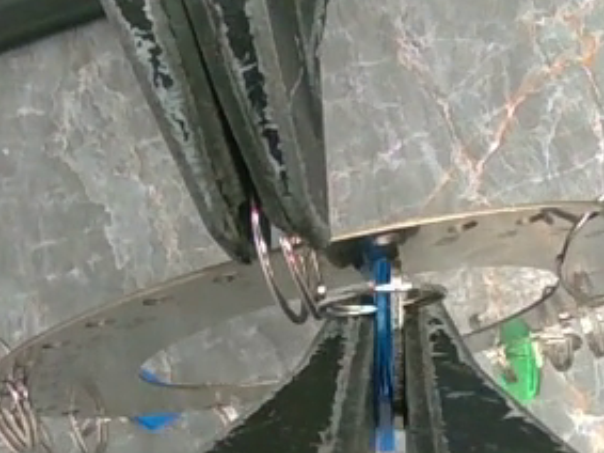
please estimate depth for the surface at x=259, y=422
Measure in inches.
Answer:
3.8 inches, roughly.
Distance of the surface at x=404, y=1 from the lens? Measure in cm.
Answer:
It's 41.3 centimeters away.
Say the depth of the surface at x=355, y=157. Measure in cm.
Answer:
The camera is 39.5 centimeters from the surface at x=355, y=157.
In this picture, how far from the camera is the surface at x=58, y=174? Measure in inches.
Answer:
16.2 inches, roughly.
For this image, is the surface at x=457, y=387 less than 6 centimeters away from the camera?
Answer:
no
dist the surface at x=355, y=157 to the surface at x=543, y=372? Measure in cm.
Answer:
Best guess: 11.9 centimeters.
